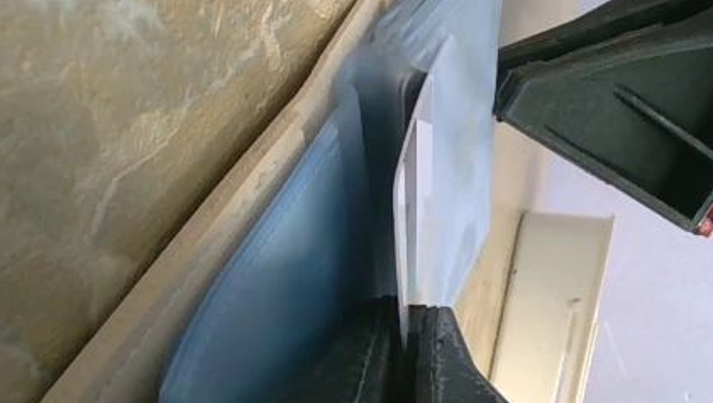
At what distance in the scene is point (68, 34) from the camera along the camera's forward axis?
0.071m

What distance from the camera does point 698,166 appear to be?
21.2 centimetres

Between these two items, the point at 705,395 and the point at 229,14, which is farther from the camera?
the point at 705,395

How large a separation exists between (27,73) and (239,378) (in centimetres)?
4.9

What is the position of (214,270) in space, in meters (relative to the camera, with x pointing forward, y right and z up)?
(0.096, -0.018, -0.009)

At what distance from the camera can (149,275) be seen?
0.296ft

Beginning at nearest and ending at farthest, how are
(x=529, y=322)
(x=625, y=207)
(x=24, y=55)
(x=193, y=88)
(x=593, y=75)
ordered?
(x=24, y=55)
(x=193, y=88)
(x=593, y=75)
(x=529, y=322)
(x=625, y=207)

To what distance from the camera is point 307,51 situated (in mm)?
120

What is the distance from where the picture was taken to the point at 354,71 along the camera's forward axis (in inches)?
5.06

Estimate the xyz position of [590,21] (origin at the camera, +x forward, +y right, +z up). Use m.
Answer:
(0.214, 0.071, 0.055)

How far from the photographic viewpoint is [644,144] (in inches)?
8.19

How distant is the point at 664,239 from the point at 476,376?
613 mm

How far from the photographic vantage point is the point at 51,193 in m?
0.073

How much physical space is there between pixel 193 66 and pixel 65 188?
2.4 centimetres

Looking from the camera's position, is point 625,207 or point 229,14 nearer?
point 229,14

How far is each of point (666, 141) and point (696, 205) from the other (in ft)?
0.073

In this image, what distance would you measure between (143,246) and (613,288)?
0.652 m

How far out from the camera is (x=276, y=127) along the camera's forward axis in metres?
0.110

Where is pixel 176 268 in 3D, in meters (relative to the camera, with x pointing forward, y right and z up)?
(0.091, -0.021, -0.008)

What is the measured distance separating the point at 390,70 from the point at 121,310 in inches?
2.61

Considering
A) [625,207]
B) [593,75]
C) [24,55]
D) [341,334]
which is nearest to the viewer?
[24,55]

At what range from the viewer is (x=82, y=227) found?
0.078 metres

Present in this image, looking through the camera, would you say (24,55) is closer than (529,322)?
Yes
